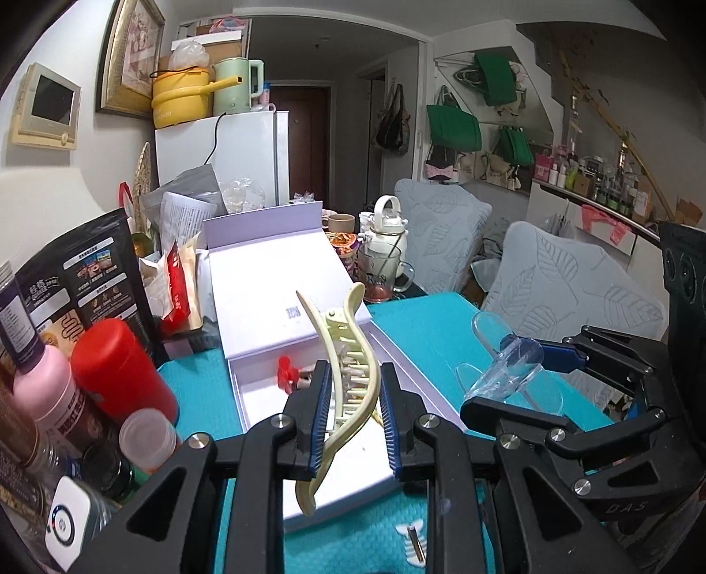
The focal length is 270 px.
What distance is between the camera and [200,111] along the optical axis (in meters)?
0.672

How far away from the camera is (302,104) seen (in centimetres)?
298.7

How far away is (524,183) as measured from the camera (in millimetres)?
2028

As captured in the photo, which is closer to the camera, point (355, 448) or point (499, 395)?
point (499, 395)

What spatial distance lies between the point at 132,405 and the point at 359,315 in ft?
1.121

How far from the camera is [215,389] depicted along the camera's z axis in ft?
1.130

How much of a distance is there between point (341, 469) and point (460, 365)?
25.0cm

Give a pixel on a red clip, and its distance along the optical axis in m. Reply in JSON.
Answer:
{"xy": [287, 373], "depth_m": 0.347}

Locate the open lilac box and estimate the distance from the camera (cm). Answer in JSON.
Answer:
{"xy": [265, 402], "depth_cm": 33.6}

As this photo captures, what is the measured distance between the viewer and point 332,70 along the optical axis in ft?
8.441

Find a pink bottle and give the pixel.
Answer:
(49, 398)

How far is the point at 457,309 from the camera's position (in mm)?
522

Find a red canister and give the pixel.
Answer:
[115,371]

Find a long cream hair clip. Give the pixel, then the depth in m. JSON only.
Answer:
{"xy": [344, 353], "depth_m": 0.117}

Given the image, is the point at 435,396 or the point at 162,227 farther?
the point at 162,227

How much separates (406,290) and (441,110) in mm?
1618

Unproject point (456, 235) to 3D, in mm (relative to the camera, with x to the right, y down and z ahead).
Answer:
(320, -193, 764)

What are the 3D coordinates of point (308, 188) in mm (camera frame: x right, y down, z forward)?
(-624, -1615, 3689)

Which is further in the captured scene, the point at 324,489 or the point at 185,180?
the point at 185,180

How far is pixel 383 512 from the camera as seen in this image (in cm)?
21.9

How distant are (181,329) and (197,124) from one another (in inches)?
30.82

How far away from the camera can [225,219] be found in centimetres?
41.8
